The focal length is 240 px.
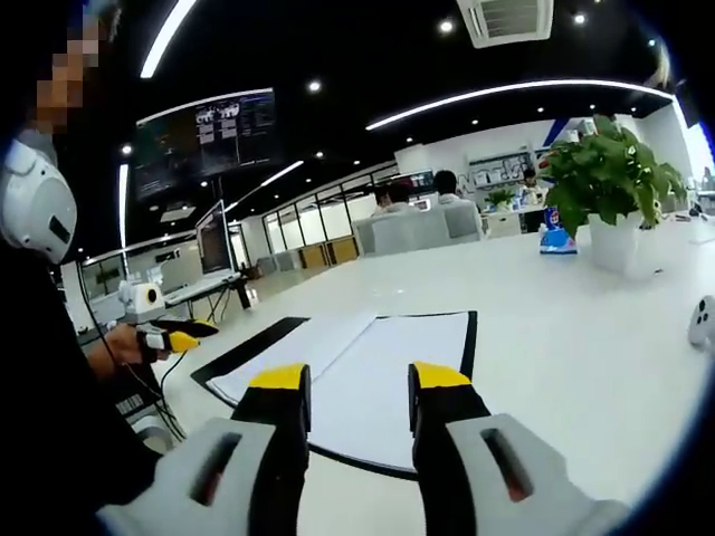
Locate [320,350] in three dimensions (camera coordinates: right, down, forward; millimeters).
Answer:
(-67, 149, 387)

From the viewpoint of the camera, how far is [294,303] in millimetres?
771

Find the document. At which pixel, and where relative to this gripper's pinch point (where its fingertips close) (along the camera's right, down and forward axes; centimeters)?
(369, 357), offset (0.4, 8.3, 20.3)

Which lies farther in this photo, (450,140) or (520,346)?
(450,140)

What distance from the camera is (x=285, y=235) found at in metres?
5.172

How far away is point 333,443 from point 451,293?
413 mm

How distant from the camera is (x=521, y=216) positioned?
236.9 centimetres

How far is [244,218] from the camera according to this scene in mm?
4967

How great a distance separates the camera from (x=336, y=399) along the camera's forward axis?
24.9 centimetres

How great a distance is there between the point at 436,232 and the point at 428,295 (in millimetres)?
885

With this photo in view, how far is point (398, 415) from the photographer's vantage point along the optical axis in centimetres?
20.0

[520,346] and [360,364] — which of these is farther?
[360,364]

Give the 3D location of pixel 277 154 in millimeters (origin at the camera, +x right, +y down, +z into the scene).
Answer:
(-307, -416, 785)

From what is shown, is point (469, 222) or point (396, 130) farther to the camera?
point (396, 130)

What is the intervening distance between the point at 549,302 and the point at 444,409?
15.26 inches

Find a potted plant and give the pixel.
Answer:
[612,184]

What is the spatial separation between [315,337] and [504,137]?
211.86 inches

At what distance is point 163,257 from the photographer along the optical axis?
4.364 m

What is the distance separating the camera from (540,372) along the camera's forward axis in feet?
0.594
